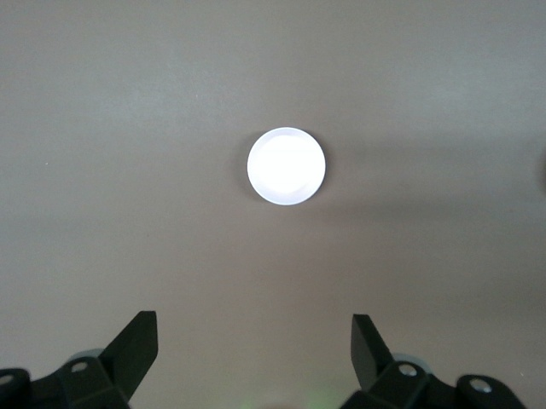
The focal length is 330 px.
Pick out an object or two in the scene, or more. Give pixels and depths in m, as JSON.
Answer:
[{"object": "washed-out pale bowl", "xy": [287, 166], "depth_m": 0.548}]

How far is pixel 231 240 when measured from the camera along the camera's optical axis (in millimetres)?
581

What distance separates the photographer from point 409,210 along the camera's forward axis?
0.562m

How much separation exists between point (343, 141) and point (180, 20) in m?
0.314

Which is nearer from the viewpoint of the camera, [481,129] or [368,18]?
[368,18]

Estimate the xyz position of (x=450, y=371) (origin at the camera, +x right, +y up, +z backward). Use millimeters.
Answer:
(338, -315, -632)

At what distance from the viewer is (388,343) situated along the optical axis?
2.038 feet

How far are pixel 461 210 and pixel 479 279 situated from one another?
135 mm

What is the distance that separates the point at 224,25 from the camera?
50.1cm

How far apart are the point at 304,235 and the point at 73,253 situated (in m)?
0.415

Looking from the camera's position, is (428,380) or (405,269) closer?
(428,380)

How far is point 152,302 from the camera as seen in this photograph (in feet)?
2.007

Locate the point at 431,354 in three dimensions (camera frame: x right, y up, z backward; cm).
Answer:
(29.6, -27.8, -62.5)

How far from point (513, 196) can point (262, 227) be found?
428 mm

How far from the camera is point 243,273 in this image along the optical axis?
595 millimetres

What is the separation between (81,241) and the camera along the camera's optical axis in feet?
1.922

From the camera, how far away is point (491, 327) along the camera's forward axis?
1.999 feet

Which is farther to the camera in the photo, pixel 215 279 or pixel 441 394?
pixel 215 279
